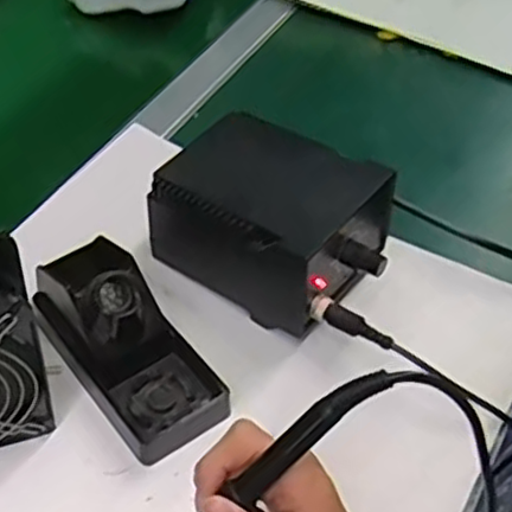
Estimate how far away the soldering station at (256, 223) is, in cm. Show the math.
Opposite edges: (153, 175), (385, 265)
Actual size ≈ 18.4 cm
Size in pixels = sqrt((385 - 153)^2 + (265 - 175)^2) = 249 px
Focal length ≈ 780 px
Distance = focal length * actual size / size in pixels = 780 * 18.4 / 249 = 57.6 cm
